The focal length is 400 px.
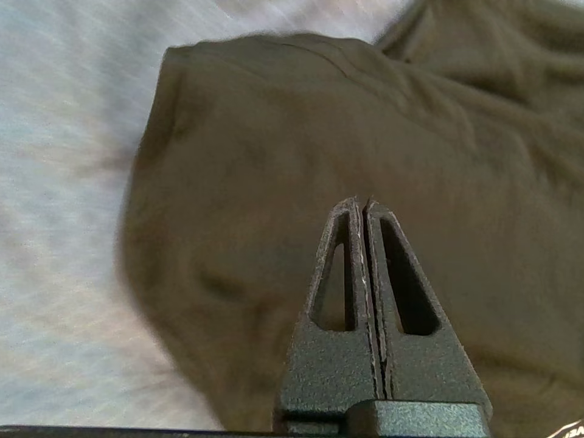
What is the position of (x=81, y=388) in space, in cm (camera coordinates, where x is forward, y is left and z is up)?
(16.2, 8.3, -6.7)

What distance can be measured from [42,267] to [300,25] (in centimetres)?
14.1

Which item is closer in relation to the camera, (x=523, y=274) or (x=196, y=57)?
(x=196, y=57)

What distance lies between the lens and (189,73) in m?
0.160

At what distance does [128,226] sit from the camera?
159 millimetres

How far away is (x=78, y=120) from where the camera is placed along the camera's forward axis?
0.152 metres

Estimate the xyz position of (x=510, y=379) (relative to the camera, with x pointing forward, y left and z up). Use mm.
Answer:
(206, -120, -89)

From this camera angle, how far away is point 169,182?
161 millimetres

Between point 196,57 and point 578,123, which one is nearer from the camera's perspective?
point 196,57

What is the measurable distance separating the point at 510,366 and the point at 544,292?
1.84 inches

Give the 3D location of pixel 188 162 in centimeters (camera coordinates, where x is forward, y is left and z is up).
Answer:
(16.2, 4.1, 2.3)

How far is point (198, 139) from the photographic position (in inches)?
6.42

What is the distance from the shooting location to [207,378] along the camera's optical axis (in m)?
0.170

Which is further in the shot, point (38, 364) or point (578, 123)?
point (578, 123)

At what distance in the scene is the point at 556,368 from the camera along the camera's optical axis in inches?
8.30

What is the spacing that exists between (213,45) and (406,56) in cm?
9.0

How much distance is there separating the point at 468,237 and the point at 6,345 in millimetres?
207

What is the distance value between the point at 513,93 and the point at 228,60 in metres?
0.155

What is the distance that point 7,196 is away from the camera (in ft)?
0.482

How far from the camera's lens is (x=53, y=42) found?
14.8 centimetres

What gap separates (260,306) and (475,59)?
163mm
